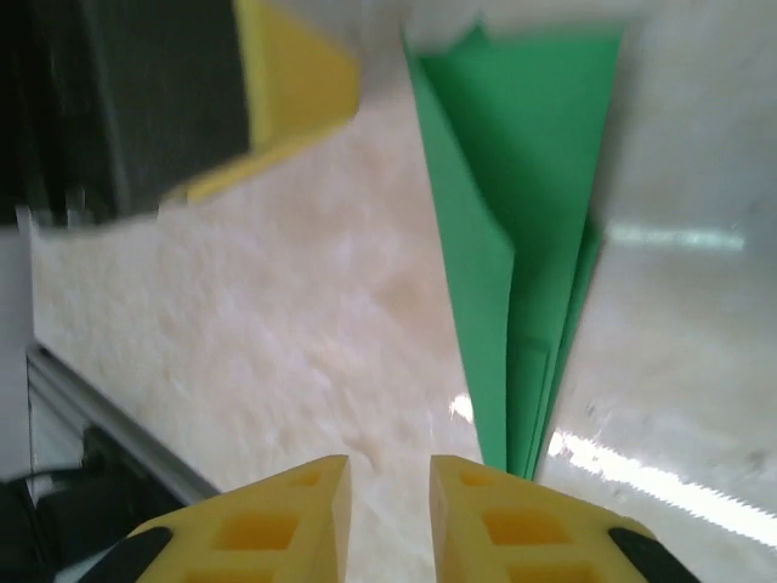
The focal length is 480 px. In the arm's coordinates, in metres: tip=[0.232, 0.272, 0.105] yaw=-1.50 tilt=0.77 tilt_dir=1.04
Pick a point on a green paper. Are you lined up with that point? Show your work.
Green paper: at (514, 109)
Spot straight below the gripper: (561, 384)
Gap right in the image ≈ -0.016 m
Gap up in the image ≈ 0.098 m
Image right, in the arm's axes = (cos(yaw), sin(yaw)) = (cos(-1.50), sin(-1.50)) = (0.071, -0.997)
Image up, in the arm's axes = (-sin(yaw), cos(yaw)) = (0.997, 0.071)
Move = gap right × image right + gap up × image up = -0.016 × (0.071, -0.997) + 0.098 × (0.997, 0.071) = (0.097, 0.023) m
Target = tip + move = (0.232, 0.272) + (0.097, 0.023) = (0.329, 0.295) m
Length of the move = √(0.097² + 0.023²) = 0.100 m
Lined up (within 0.02 m)? 0.100 ≥ 0.02, so no
